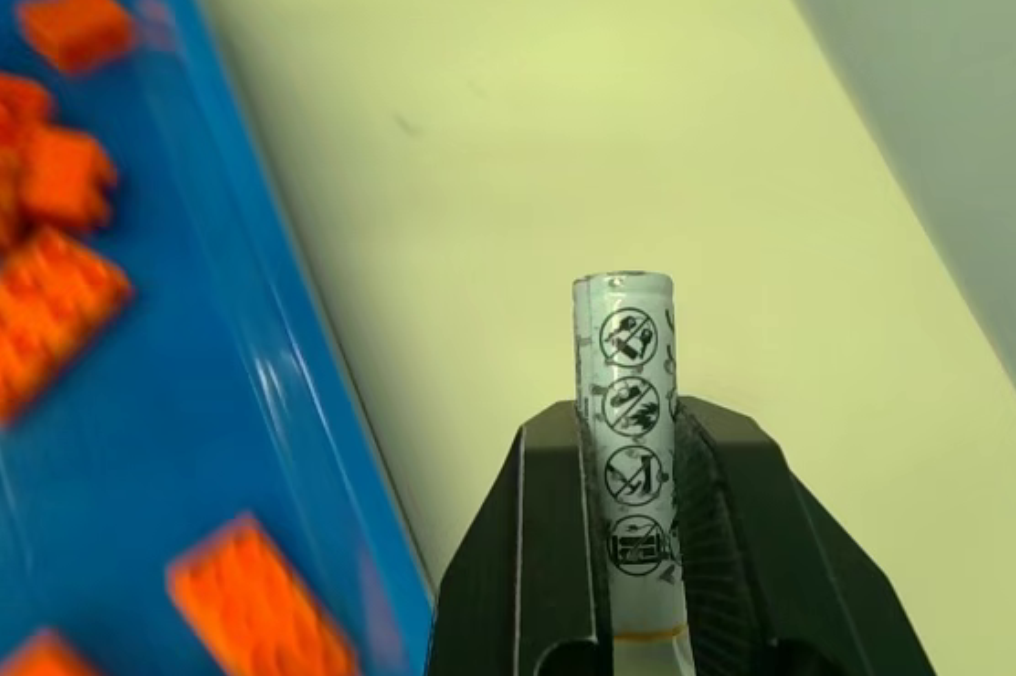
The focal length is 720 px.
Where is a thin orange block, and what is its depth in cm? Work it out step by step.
Pixel: (77, 26)
Opposite edges: (31, 46), (124, 7)
Size in the image = sqrt((124 - 31)**2 + (46 - 7)**2) = 101 px
Actual size ~ 3.7 cm
Depth = focal length * actual size / size in the image = 720 * 3.7 / 101 = 26.4 cm
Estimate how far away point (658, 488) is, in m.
0.09
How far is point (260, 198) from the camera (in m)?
0.23
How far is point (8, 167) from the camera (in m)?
0.24
